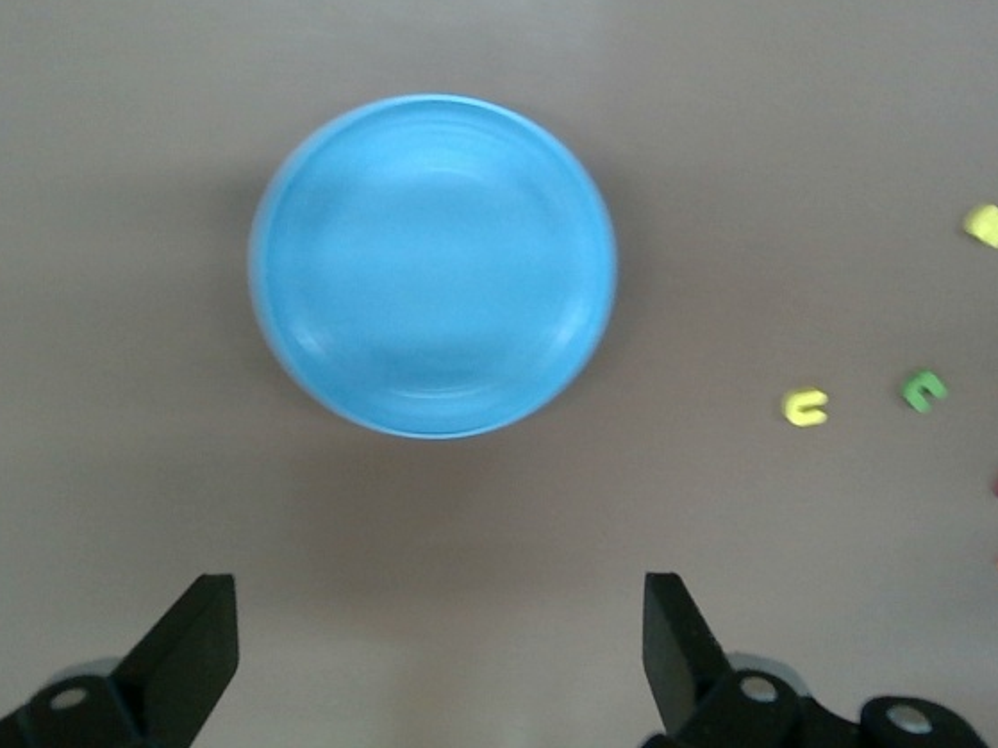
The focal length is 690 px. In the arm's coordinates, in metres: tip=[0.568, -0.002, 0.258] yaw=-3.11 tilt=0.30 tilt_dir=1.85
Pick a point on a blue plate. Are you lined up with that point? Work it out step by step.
Blue plate: at (434, 247)
Spot straight below the gripper: (433, 276)
Offset right in the picture ≈ 0.001 m
Offset up in the picture ≈ 0.016 m
Picture right, in the arm's axes = (cos(yaw), sin(yaw)) = (cos(-3.11), sin(-3.11)) = (-1.000, -0.032)
Picture up, in the arm's axes = (-sin(yaw), cos(yaw)) = (0.032, -1.000)
Move = offset right × picture right + offset up × picture up = 0.001 × (-1.000, -0.032) + 0.016 × (0.032, -1.000) = (0.000, -0.016) m
Target = tip + move = (0.568, -0.002) + (0.000, -0.016) = (0.568, -0.018) m
Distance to move = √(0.000² + (-0.016)²) = 0.016 m
Lined up (within 0.02 m)? 0.016 < 0.02, so yes
